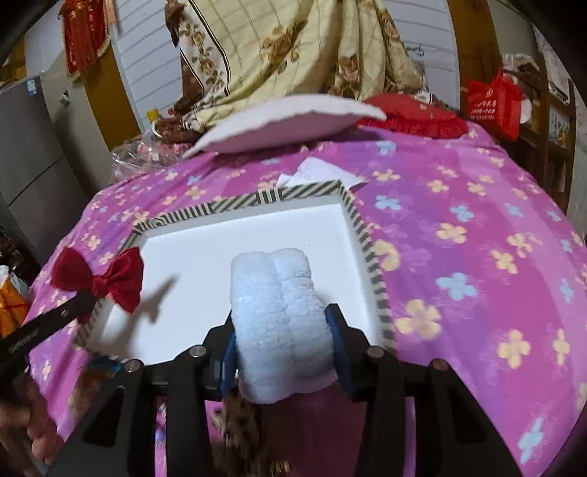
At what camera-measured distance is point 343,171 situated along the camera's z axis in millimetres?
345

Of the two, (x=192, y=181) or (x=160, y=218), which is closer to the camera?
(x=160, y=218)

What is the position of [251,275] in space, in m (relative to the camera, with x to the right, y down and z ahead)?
(-0.015, 0.011, 0.105)

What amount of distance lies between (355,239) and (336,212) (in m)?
0.066

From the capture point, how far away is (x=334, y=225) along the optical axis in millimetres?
261

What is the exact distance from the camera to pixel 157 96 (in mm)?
848

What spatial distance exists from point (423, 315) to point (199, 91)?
3.529 ft

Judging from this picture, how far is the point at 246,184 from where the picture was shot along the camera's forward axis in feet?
1.311

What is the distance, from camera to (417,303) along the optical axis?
159 mm

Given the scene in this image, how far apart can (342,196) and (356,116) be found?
24.4cm

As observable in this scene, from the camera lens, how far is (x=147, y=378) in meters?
0.063

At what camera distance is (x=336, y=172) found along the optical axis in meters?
0.342

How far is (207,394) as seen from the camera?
0.206 ft

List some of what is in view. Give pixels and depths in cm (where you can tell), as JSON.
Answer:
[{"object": "white pillow", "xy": [286, 121], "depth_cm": 39.0}, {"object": "shallow striped box", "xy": [371, 257], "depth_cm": 17.8}, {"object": "yellow patterned blanket", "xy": [294, 48]}, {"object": "leopard-print scrunchie", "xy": [239, 426], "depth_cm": 10.5}, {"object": "fluffy white scrunchie", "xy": [273, 316], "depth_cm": 9.3}, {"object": "bow", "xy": [101, 281], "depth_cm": 16.3}]

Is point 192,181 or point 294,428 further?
point 192,181

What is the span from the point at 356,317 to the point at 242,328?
118mm

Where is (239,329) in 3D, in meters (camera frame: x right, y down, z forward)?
(-0.018, 0.033, 0.090)

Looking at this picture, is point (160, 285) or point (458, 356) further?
point (160, 285)
